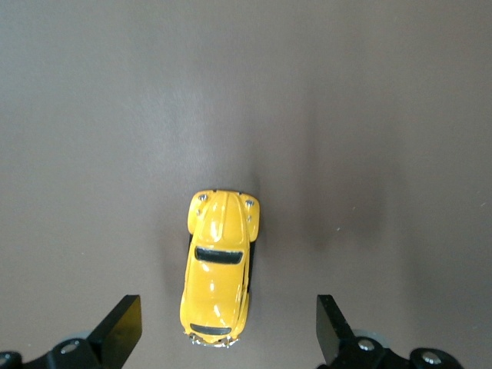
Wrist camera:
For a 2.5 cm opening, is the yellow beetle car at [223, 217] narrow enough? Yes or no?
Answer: no
